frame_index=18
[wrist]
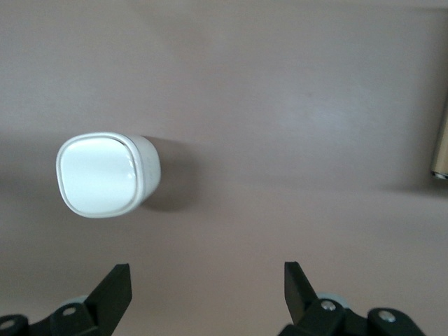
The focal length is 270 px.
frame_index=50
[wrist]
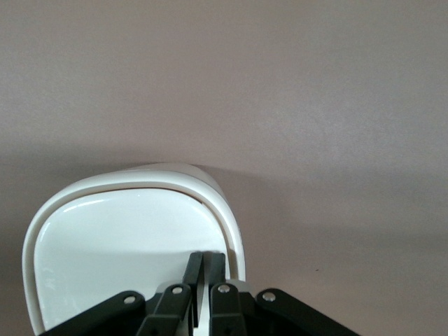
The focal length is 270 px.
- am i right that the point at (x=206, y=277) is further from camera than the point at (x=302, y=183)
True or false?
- False
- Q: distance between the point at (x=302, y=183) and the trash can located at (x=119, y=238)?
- Just about 7.7 inches.
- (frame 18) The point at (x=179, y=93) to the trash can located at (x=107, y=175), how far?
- Roughly 8.0 inches.
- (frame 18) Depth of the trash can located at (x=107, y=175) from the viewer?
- 15.7 inches.
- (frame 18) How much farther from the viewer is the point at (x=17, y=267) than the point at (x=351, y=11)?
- Roughly 3.8 inches.
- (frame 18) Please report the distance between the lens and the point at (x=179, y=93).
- Its depth is about 19.8 inches.
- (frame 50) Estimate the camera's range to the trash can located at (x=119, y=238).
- I'd estimate 6.1 inches.
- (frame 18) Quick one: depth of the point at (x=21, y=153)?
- Around 21.0 inches.
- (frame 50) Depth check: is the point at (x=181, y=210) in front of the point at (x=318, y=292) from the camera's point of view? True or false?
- True
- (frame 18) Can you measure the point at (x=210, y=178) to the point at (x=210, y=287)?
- It's about 9.1 inches.
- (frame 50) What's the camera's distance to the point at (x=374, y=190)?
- The depth is 11.5 inches.
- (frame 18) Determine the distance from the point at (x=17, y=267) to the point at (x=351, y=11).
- Roughly 32.8 inches.
